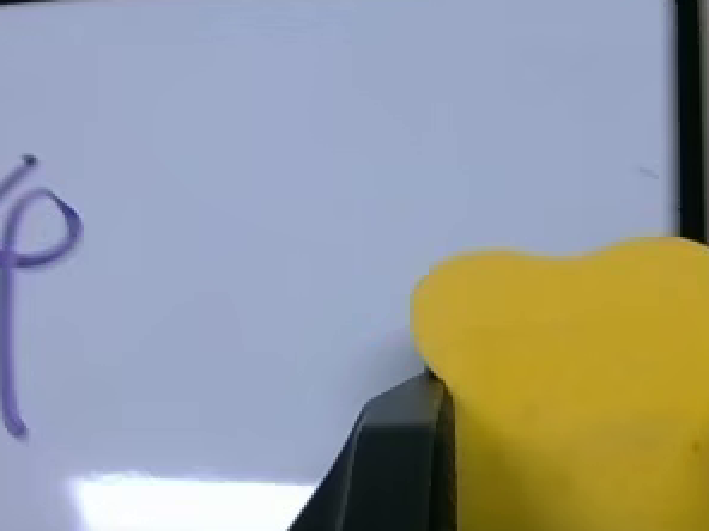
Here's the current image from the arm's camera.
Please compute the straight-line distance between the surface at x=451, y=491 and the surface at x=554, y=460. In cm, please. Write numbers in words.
one centimetre
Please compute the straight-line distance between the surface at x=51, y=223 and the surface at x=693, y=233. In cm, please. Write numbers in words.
nine centimetres
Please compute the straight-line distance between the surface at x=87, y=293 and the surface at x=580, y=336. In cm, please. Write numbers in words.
seven centimetres
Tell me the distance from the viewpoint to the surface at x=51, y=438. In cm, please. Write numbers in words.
thirteen centimetres
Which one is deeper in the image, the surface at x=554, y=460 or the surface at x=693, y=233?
the surface at x=693, y=233
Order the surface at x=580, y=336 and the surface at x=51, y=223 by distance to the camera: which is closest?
the surface at x=580, y=336
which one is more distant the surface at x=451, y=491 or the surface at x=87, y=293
the surface at x=87, y=293
